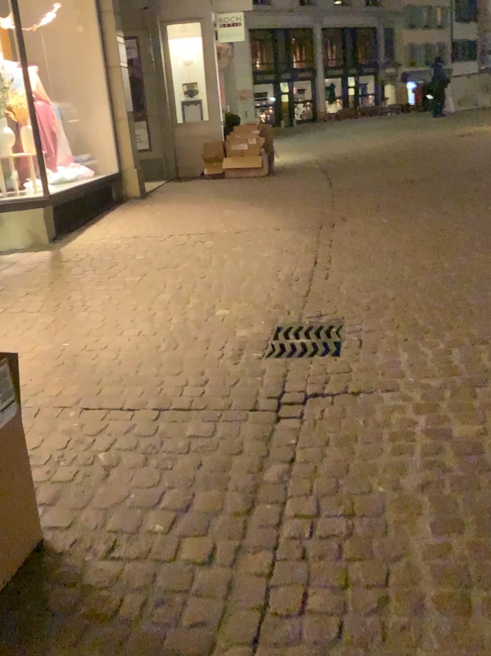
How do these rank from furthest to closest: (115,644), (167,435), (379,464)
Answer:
(167,435) → (379,464) → (115,644)

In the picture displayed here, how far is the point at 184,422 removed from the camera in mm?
2797

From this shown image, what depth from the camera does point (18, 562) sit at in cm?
202

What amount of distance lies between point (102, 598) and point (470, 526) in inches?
41.2

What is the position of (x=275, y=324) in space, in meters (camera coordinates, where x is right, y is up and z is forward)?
(0.16, 0.02, 3.74)

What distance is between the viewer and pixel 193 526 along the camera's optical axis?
2.18 metres

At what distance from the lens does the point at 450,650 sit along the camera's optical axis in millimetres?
1618

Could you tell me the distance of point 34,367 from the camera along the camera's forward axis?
11.3ft

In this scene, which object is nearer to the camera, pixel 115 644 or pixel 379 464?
pixel 115 644

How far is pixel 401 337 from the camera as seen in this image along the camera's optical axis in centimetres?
336

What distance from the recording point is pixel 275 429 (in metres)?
2.70

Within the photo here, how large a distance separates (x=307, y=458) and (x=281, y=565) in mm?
552

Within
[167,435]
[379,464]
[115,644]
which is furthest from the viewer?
[167,435]

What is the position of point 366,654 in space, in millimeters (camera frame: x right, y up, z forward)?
(279, -756, 1645)

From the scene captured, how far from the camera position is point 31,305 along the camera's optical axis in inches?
173

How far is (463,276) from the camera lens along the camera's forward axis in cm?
412

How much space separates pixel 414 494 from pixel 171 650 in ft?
2.90

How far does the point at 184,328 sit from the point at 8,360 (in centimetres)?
188

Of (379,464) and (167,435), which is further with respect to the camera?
(167,435)

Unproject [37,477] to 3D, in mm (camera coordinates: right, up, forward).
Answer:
(-739, -532, 2445)

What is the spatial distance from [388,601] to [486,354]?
5.03 feet

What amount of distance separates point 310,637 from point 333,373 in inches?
58.9
